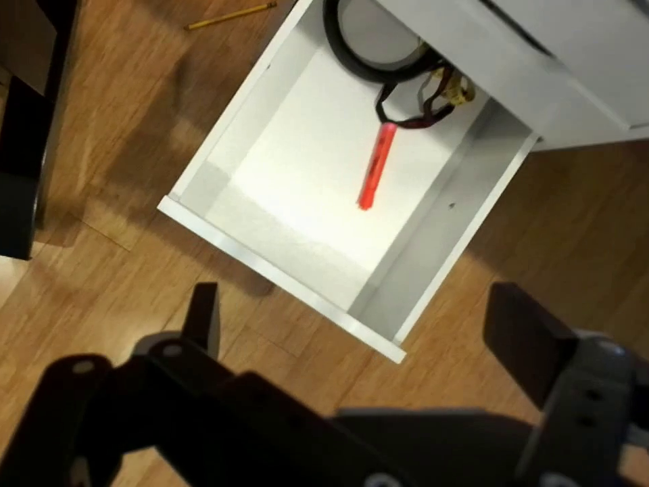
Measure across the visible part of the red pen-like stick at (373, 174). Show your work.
Real size ≈ 12.1 cm
Opposite edges: (362, 209), (390, 123)
Size in the image = √((390 - 362)² + (209 - 123)²) = 90 px
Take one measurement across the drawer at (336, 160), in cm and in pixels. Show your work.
Real size ≈ 31.4 cm
Opposite edges: (235, 95), (466, 244)
Size in the image = √((466 - 235)² + (244 - 95)²) = 275 px
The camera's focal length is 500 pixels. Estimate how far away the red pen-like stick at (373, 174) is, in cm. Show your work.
Distance = focal length × real size / size in the image = 500 × 12.1 / 90 = 67.2 cm
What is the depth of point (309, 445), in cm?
7.8
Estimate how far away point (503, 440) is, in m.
0.09
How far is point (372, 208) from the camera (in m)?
0.68
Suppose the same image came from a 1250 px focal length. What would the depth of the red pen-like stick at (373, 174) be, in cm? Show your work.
Distance = focal length × real size / size in the image = 1250 × 12.1 / 90 = 168.1 cm
